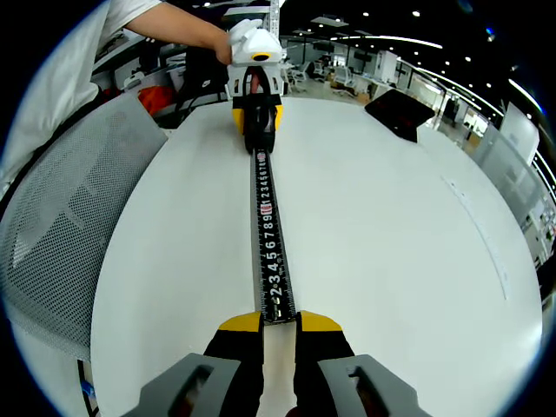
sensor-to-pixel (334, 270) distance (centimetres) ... 16
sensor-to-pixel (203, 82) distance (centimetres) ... 80
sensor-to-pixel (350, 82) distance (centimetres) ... 341
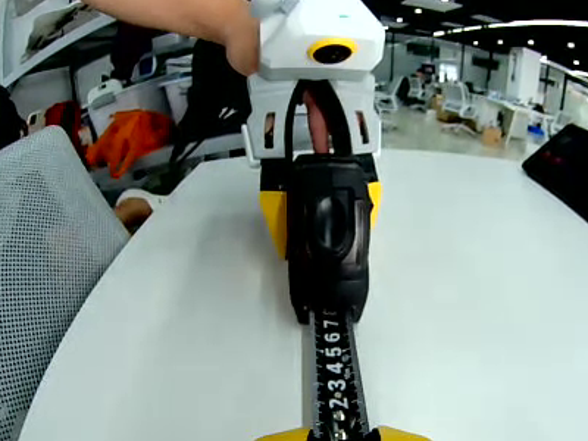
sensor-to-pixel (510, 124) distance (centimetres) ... 348
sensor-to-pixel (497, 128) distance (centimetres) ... 357
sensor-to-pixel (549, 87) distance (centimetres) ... 369
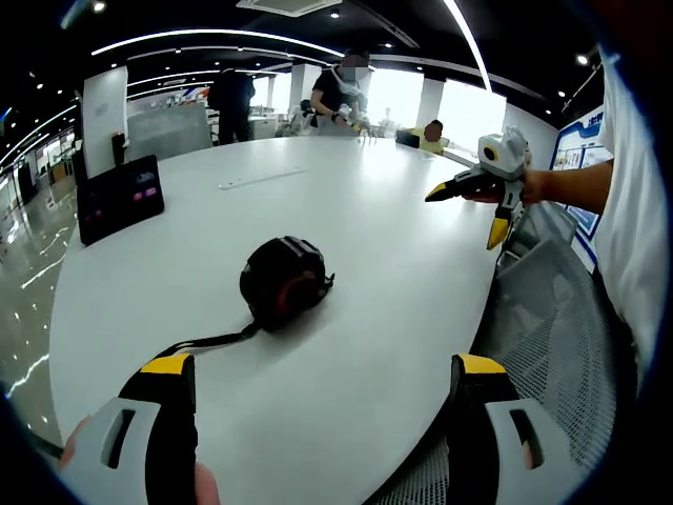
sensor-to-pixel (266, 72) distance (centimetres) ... 470
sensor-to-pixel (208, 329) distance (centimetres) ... 21
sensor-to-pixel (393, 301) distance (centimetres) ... 28
